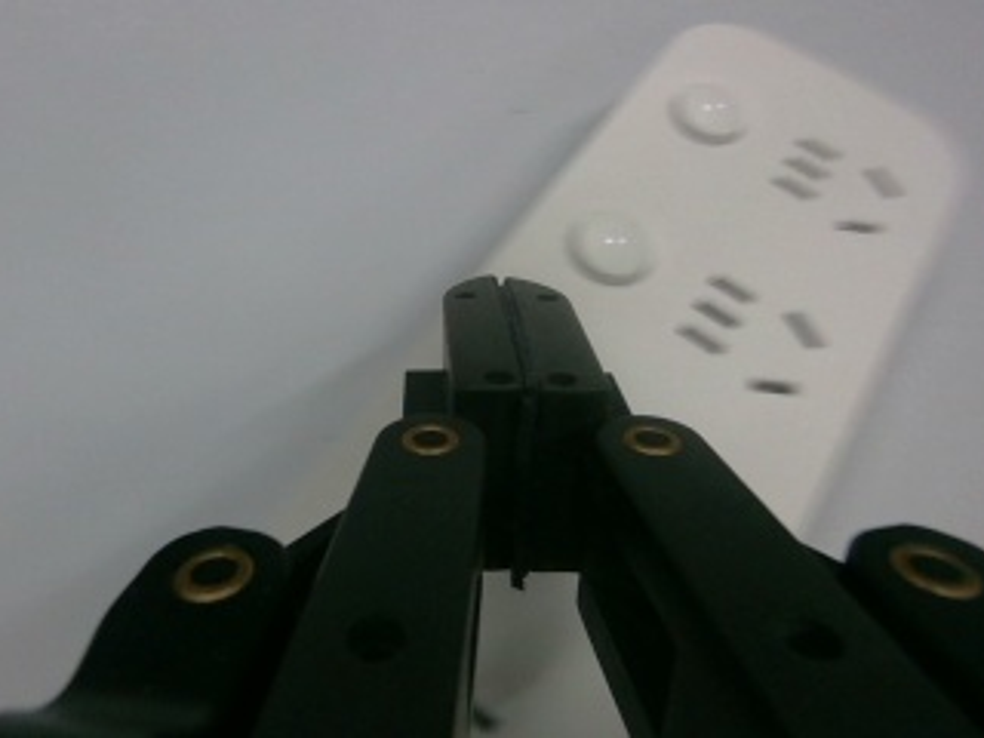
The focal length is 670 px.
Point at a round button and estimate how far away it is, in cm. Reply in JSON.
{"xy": [702, 109], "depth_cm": 13.9}
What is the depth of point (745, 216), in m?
0.131
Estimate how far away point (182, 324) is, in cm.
14.9
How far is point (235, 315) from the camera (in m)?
0.150
